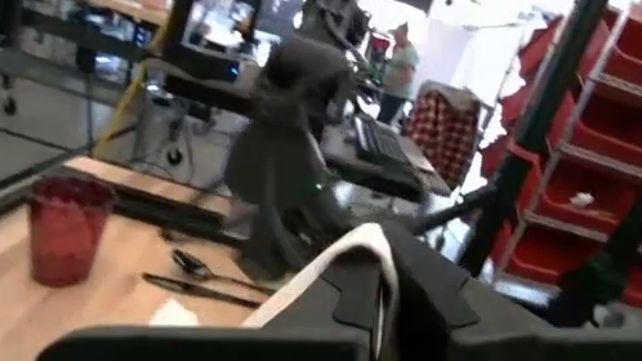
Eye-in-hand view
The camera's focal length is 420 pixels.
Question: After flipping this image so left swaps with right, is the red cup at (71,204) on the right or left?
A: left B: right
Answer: B: right

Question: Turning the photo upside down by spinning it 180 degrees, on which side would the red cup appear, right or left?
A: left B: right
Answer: B: right

